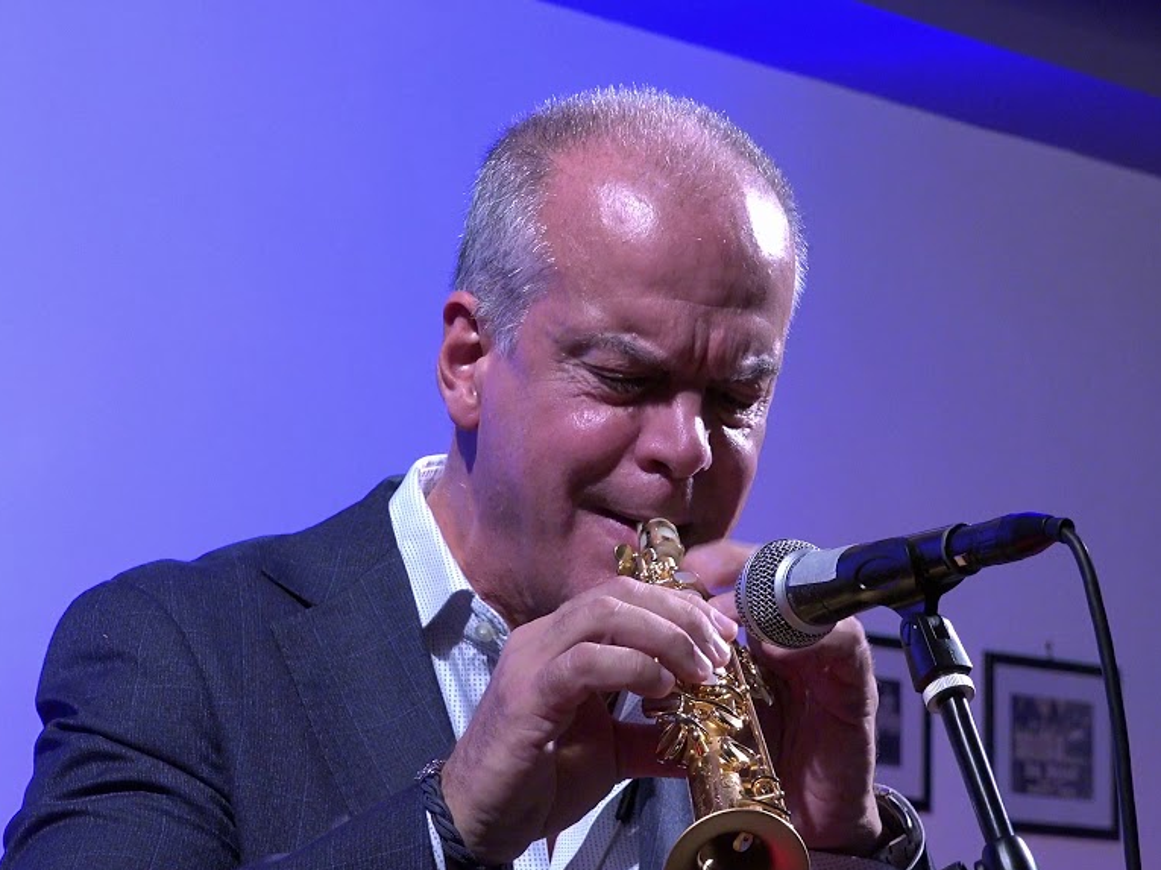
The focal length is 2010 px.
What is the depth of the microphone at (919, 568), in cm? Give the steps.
Opposite edges: (737, 577), (1060, 541)
Actual size parallel to the image plane ≈ 26.5 cm
Size in pixels = √((1060 − 737)² + (577 − 541)²) = 325 px
Distance from the camera = focal length × actual size / size in pixels = 2010 × 26.5 / 325 = 163.9 cm
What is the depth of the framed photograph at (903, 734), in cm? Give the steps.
Opposite edges: (897, 636), (910, 803)
Actual size parallel to the image plane ≈ 33.5 cm
Size in pixels = √((910 − 897)² + (803 − 636)²) = 168 px
Distance from the camera = focal length × actual size / size in pixels = 2010 × 33.5 / 168 = 400.8 cm
